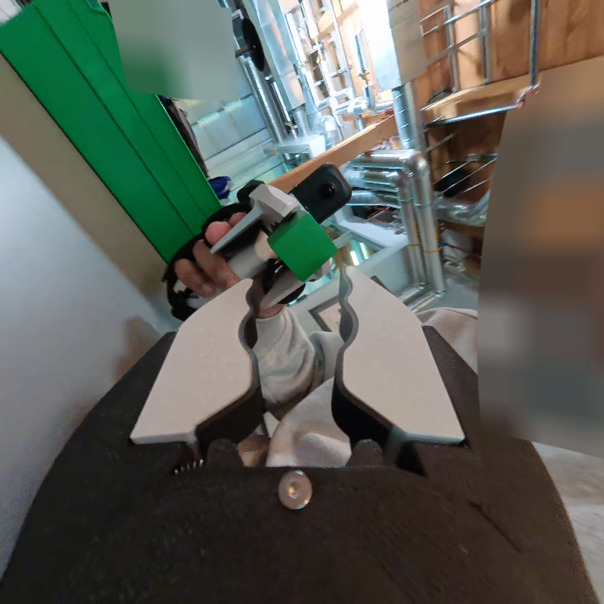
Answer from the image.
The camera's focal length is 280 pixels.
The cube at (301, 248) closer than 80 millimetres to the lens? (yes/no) No.
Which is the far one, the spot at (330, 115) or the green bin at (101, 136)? The spot at (330, 115).
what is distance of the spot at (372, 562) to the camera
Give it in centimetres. 4.3 centimetres.
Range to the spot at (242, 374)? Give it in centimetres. 7.7 centimetres.
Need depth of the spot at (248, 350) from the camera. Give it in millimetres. 85 millimetres.
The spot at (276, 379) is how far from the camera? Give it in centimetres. 39.3 centimetres.
